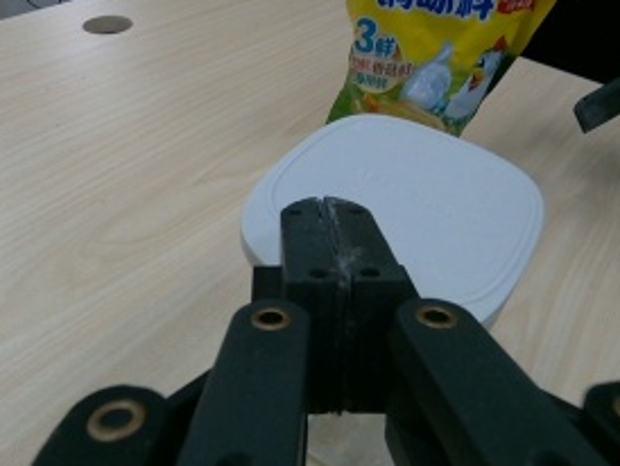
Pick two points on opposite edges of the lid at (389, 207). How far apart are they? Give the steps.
Real size ≈ 8.3 cm
Opposite edges: (266, 175), (535, 245)
Size in the image = √((535 - 266)² + (245 - 175)²) = 278 px
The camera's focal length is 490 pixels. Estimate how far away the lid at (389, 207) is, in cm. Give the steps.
Depth = focal length × real size / size in the image = 490 × 8.3 / 278 = 14.6 cm
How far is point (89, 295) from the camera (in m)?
0.248
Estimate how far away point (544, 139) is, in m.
0.390
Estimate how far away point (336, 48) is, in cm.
49.4
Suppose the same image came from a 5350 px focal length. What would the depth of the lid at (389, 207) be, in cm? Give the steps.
Depth = focal length × real size / size in the image = 5350 × 8.3 / 278 = 159.7 cm
